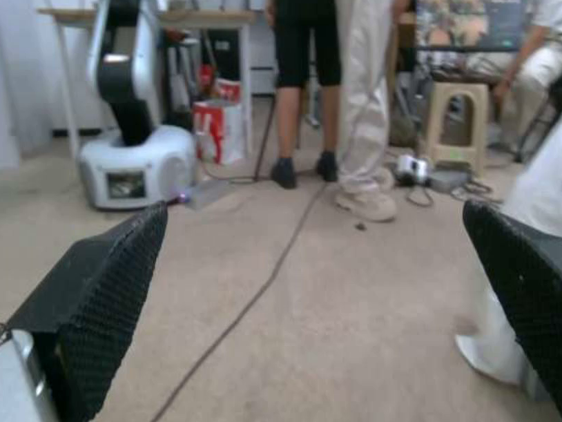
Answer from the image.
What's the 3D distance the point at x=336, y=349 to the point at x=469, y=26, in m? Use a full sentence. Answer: distance from the point at x=336, y=349 to the point at x=469, y=26 is roughly 1.61 m
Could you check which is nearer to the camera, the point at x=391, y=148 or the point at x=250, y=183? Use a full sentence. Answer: Of the point at x=391, y=148 and the point at x=250, y=183, the shallower in depth is the point at x=250, y=183.
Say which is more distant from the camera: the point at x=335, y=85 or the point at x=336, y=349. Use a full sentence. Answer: Measured from the camera, the farther of the point at x=335, y=85 and the point at x=336, y=349 is the point at x=335, y=85.
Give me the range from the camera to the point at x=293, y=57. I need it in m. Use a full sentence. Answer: The z-distance from the camera to the point at x=293, y=57 is 1.51 m.
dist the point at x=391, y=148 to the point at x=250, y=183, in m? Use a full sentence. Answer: The point at x=391, y=148 and the point at x=250, y=183 are 1.01 m apart.
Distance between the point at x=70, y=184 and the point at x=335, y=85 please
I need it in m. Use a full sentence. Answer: distance from the point at x=70, y=184 to the point at x=335, y=85 is roughly 1.25 m
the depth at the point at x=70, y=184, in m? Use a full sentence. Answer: From the lens, the point at x=70, y=184 is about 1.48 m away.
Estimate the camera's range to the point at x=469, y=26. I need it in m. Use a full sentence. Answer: The camera is separated from the point at x=469, y=26 by 1.75 m.
